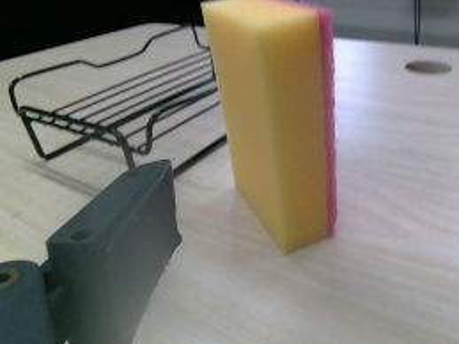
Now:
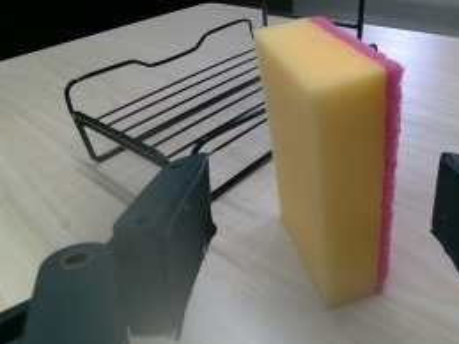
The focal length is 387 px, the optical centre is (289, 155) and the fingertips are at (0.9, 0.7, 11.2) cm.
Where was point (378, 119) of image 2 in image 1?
[315, 57]
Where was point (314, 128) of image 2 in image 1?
[262, 63]
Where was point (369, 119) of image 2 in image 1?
[308, 57]
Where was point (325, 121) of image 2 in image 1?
[271, 55]
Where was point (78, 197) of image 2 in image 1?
[27, 191]
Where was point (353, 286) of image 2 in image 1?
[307, 233]
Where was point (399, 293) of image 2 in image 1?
[348, 234]
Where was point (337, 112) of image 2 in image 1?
[281, 46]
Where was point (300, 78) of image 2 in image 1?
[246, 22]
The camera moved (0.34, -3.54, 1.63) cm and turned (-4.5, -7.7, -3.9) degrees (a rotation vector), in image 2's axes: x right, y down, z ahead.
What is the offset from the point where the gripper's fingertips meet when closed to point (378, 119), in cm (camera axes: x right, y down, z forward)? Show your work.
In image 1: (315, 57)
Lens distortion: small
With the camera's turn undone = (315, 57) rotated by (4.5, 7.7, 3.9) degrees = (377, 26)
Disparity in y = 26 − 119 = -93 px
Pixels from centre = 26 − 155 = -129 px
Depth = (focal length × move down − pixels from centre × move ahead) ÷ disparity = (387 × (-3.54) − (-129) × 1.63) ÷ (-93) = (-1369.98 − (-210.27)) ÷ (-93) = -1159.71 ÷ (-93) = 12.5 cm
Right of the camera = (x − centre x) × depth ÷ focal length = (378 − 289) × 12.5 ÷ 387 = 2.9 cm
Down from the camera = (y − centre y) × depth ÷ focal length = (119 − 155) × 12.5 ÷ 387 = -1.2 cm
Offset = (right, down, depth) − fingertips = (2.9, -1.2, 12.5) − (0.9, 0.7, 11.2) = (2.0, -1.9, 1.3) cm
Would the fingertips close on that exact spot? no
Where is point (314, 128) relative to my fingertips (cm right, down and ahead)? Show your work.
In image 1: (262, 63)
Lens distortion: small
With the camera's turn undone = (262, 63) rotated by (4.5, 7.7, 3.9) degrees = (322, 30)
Disparity in y = 30 − 128 = -98 px
Pixels from centre = 30 − 155 = -125 px
Depth = (focal length × move down − pixels from centre × move ahead) ÷ disparity = (387 × (-3.54) − (-125) × 1.63) ÷ (-98) = (-1369.98 − (-203.75)) ÷ (-98) = -1166.23 ÷ (-98) = 11.9 cm
Right of the camera = (x − centre x) × depth ÷ focal length = (314 − 289) × 11.9 ÷ 387 = 0.8 cm
Down from the camera = (y − centre y) × depth ÷ focal length = (128 − 155) × 11.9 ÷ 387 = -0.8 cm
Offset = (right, down, depth) − fingertips = (0.8, -0.8, 11.9) − (0.9, 0.7, 11.2) = (-0.1, -1.5, 0.7) cm
Would the fingertips close on that exact spot? maybe
